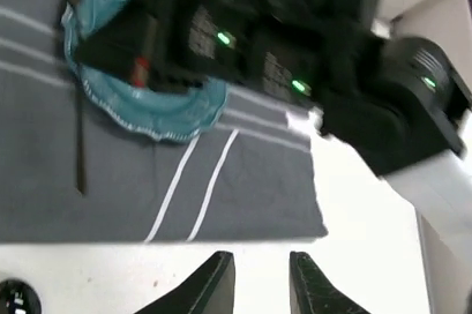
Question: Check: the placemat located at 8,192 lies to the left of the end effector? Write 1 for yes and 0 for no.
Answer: 1

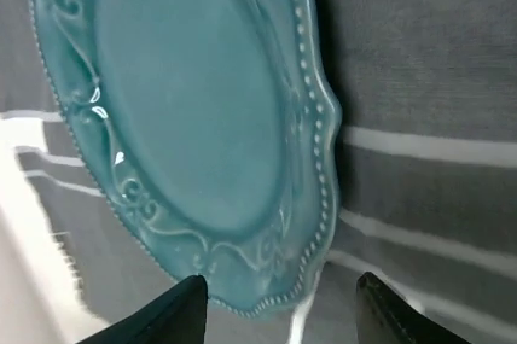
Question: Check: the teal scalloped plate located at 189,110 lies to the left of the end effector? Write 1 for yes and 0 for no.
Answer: 1

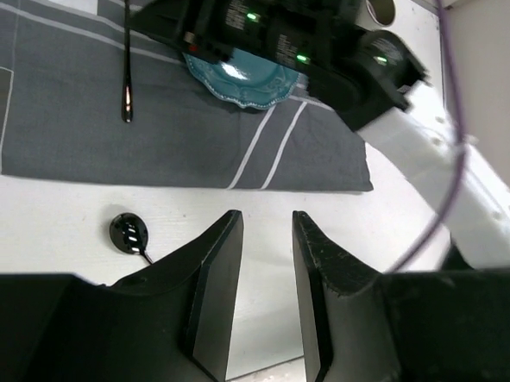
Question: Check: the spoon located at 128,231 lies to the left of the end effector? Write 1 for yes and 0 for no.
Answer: 1

